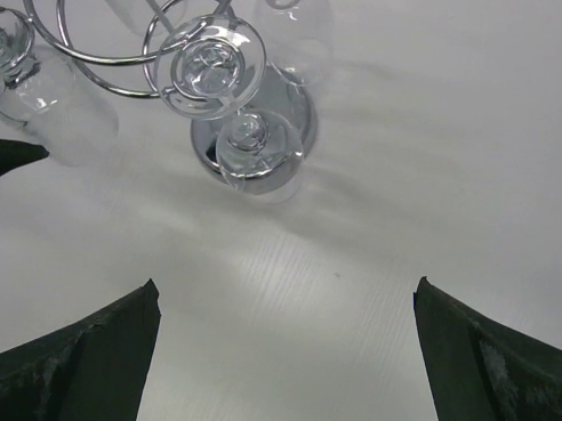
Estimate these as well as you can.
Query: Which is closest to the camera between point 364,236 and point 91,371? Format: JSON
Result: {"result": "point 91,371"}
